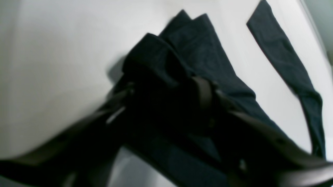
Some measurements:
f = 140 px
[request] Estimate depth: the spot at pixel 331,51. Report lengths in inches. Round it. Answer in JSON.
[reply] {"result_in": 19}
